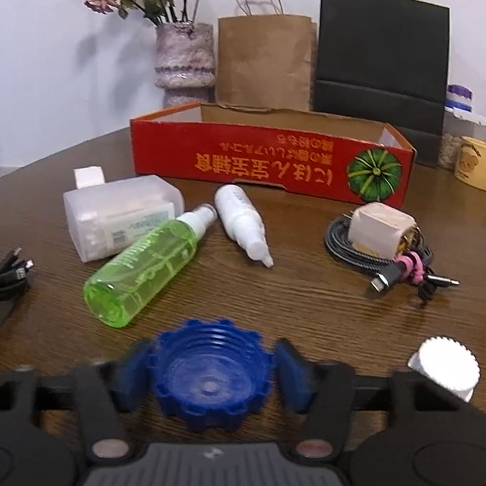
<question>If the mug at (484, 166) and the ribbed white cap at (445, 360) were towed in a line straight toward the camera, would the mug be in front?</question>
<answer>no</answer>
<question>Would a camera move just long enough to touch the blue ribbed lid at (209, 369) be too short to touch the mug?</question>
<answer>yes</answer>
<question>Tapping the mug on its right edge sends it which way, away from the centre or toward the centre of the image?</question>
<answer>toward the centre</answer>
<question>Reading across the image the way English is read, which one comes earlier, the mug or the blue ribbed lid?</question>
<answer>the blue ribbed lid</answer>
<question>Suppose the ribbed white cap at (445, 360) gets towed away from the blue ribbed lid. Which side of the ribbed white cap at (445, 360) is at the back, right or left?</question>
<answer>left</answer>
